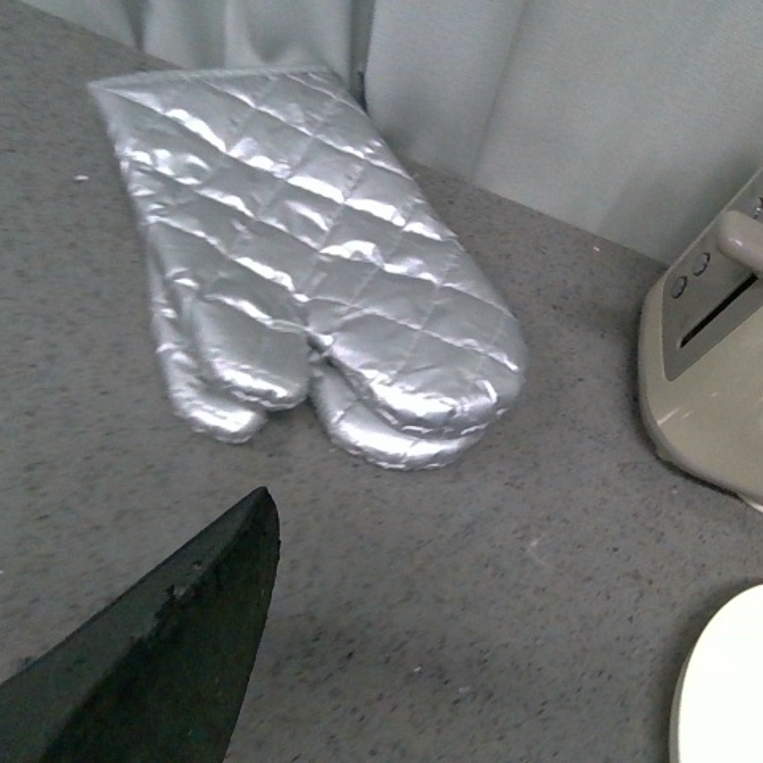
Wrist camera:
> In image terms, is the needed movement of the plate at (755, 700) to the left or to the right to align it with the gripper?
Left
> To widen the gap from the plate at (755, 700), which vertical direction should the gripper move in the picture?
Up
